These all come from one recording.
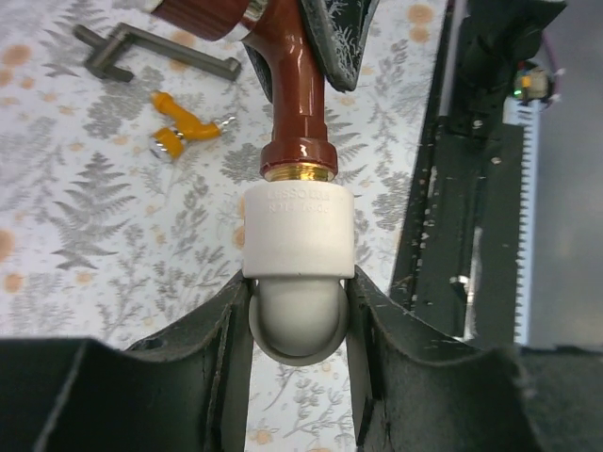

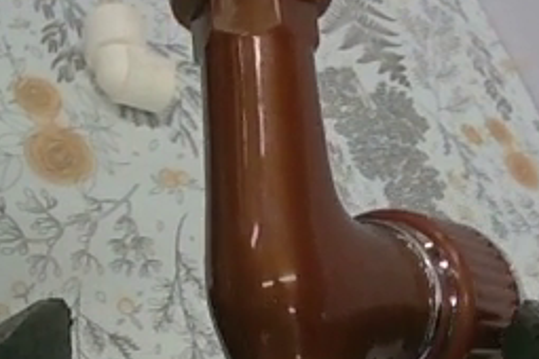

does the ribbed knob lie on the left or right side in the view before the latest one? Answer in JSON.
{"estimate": "left"}
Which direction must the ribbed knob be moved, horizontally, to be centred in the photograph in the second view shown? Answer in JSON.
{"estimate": "left"}
